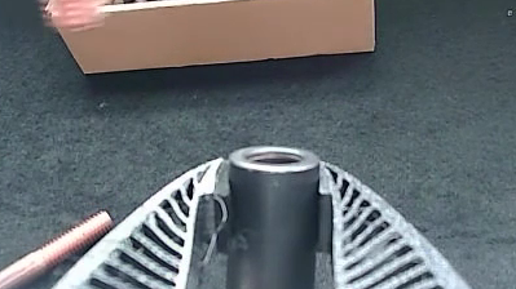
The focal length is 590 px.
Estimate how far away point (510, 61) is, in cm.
29.5
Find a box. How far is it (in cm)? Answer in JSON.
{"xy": [226, 31], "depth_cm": 28.5}
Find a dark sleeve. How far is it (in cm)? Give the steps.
Position in the image: (272, 245)
Edge pixels: (228, 242), (317, 244)
Size in the image = √((317 − 228)² + (244 − 242)²) = 89 px
Actual size ≈ 1.8 cm
Distance = focal length × actual size ÷ size in the image = 590 × 1.8 ÷ 89 = 11.9 cm
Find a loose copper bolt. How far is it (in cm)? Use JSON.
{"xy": [25, 266], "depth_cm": 22.7}
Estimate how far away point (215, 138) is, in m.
0.278
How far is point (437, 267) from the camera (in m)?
0.094
